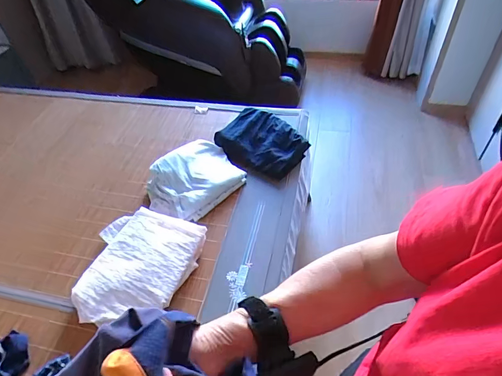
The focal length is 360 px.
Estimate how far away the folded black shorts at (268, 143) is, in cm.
120.3
